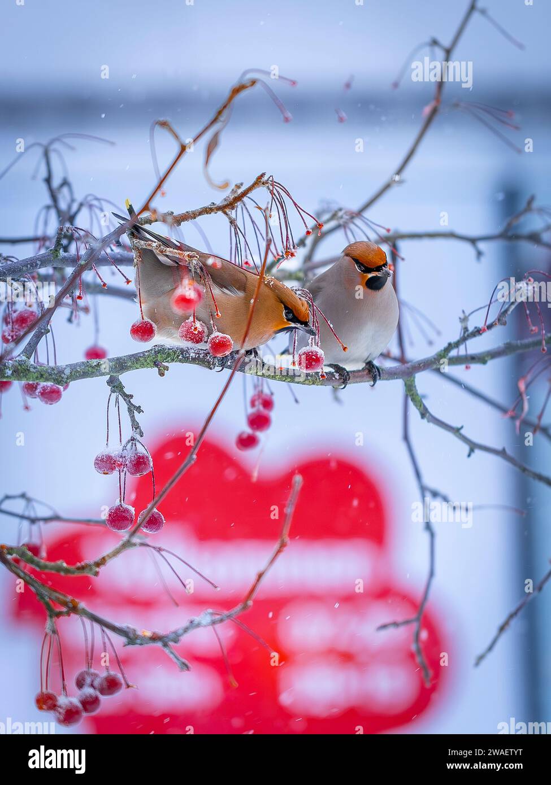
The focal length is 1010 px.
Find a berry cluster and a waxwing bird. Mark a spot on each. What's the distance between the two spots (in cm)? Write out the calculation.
Berry cluster: at (82, 682), depth ≈ 74.1 cm
Waxwing bird: at (215, 294), depth ≈ 82.0 cm
Gap across the image ≈ 30.7 cm
Depth gap = 82.0 - 74.1 = 7.9 cm
Total distance = √(gap across the image² + depth gap²) = √(30.7² + 7.9²) = 31.7 cm
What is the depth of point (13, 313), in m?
0.764
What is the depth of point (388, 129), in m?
1.221
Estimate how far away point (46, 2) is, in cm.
114.1
